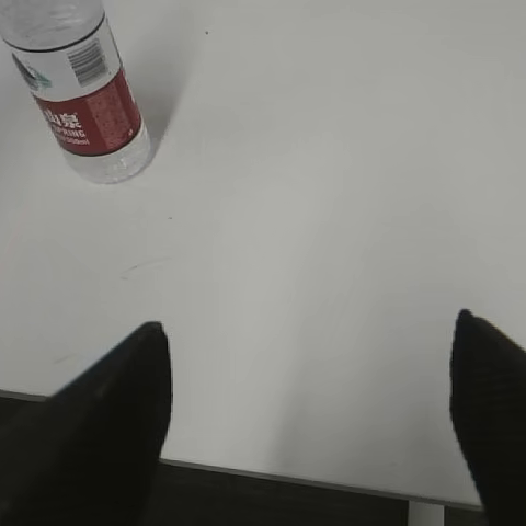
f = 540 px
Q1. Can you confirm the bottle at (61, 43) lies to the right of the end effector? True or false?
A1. false

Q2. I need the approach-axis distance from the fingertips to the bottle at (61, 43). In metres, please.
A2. The bottle at (61, 43) is 0.238 metres ahead.

